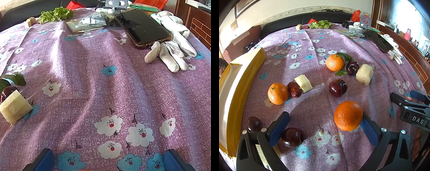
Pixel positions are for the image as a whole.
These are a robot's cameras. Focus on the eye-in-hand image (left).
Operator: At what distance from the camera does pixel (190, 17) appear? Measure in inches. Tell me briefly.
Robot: From the lens, pixel (190, 17) is about 37.0 in away.
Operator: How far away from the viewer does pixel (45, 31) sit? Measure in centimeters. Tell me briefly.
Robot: Pixel (45, 31) lies at roughly 34.7 cm from the camera.
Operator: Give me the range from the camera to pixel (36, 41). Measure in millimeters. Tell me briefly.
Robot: Looking through the camera, pixel (36, 41) is about 297 mm away.
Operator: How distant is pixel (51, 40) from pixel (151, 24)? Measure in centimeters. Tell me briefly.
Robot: Straight-line distance, pixel (151, 24) to pixel (51, 40): 22.0 cm.
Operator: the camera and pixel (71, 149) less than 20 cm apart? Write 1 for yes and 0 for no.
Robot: 1
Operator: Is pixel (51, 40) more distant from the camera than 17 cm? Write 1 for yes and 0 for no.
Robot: 1
